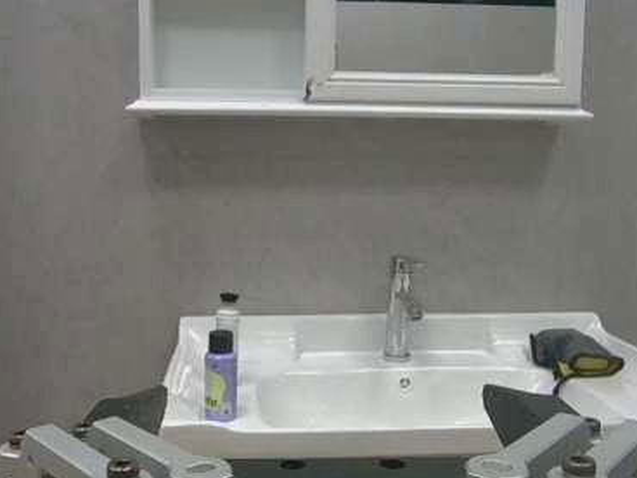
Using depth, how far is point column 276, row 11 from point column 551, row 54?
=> 0.49 meters.
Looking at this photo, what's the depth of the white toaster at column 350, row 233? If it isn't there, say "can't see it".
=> can't see it
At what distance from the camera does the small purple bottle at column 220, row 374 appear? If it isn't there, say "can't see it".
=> 0.92 meters.
